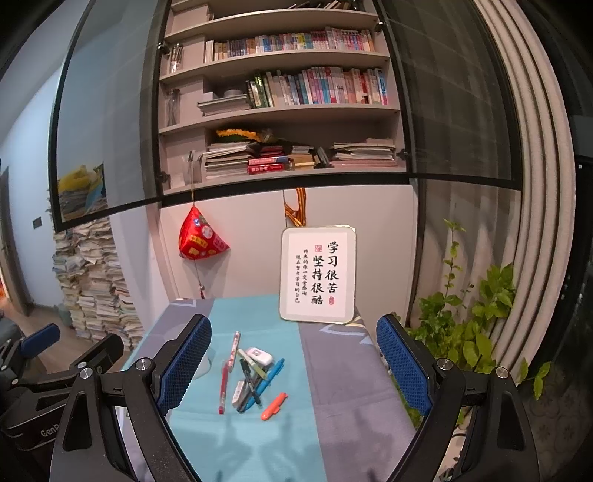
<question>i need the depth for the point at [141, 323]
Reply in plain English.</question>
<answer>Looks like 36.1 inches.</answer>
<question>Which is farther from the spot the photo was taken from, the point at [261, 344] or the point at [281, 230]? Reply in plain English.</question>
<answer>It's the point at [281, 230].</answer>
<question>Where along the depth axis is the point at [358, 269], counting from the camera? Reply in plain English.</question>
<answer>Its depth is about 36.0 inches.</answer>
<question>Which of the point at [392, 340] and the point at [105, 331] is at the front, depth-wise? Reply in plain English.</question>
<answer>The closer one is the point at [392, 340].</answer>
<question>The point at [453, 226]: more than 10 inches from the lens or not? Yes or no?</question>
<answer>yes</answer>
